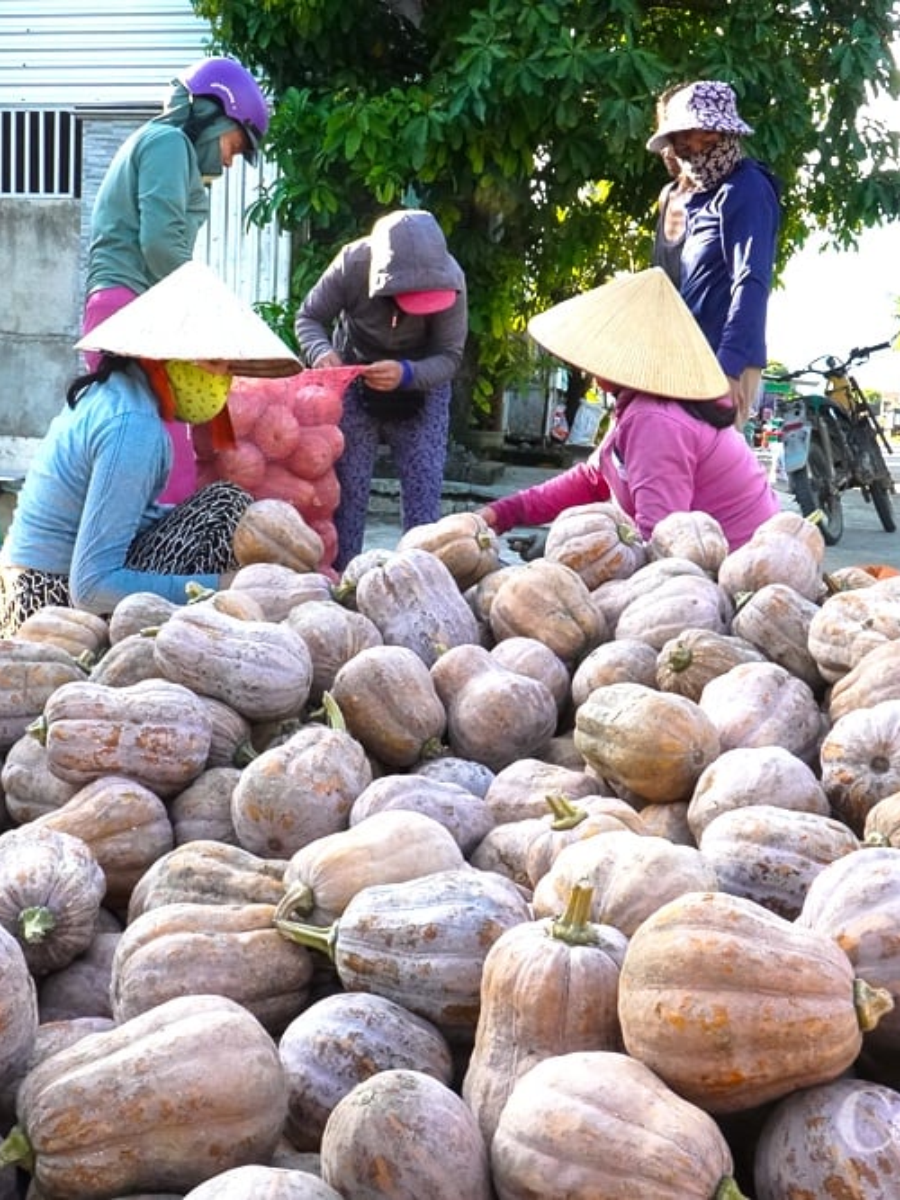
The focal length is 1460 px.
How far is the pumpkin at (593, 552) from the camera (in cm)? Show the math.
Edge pixels: (543, 548), (645, 548)
True span ≈ 26.9 cm
Span in the image = 645 − 543 = 102 px
Distance = focal length × true span ÷ span in the image = 1460 × 26.9 ÷ 102 = 385.0 cm
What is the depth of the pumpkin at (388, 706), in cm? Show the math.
Edge pixels: (363, 650), (419, 761)
True span ≈ 25.2 cm
Span in the image = √((419 − 363)² + (761 − 650)²) = 124 px
Distance = focal length × true span ÷ span in the image = 1460 × 25.2 ÷ 124 = 296.7 cm
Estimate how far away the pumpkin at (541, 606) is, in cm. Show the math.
Edge pixels: (494, 593), (609, 635)
True span ≈ 28.9 cm
Span in the image = √((609 − 494)² + (635 − 593)²) = 122 px
Distance = focal length × true span ÷ span in the image = 1460 × 28.9 ÷ 122 = 345.9 cm
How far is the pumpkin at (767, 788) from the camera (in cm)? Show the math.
Edge pixels: (686, 818), (823, 789)
True span ≈ 23.8 cm
Span in the image = √((823 − 686)² + (818 − 789)²) = 140 px
Distance = focal length × true span ÷ span in the image = 1460 × 23.8 ÷ 140 = 248.2 cm
